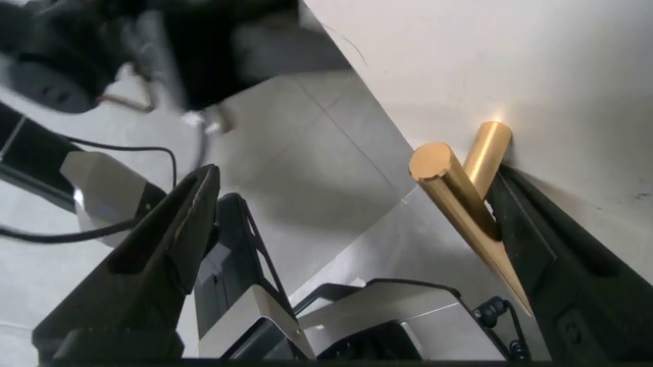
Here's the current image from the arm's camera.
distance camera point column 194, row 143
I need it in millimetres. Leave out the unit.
651
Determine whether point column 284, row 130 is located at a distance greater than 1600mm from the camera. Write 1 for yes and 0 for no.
0
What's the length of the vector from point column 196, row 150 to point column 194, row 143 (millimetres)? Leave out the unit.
15
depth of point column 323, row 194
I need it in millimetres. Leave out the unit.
812
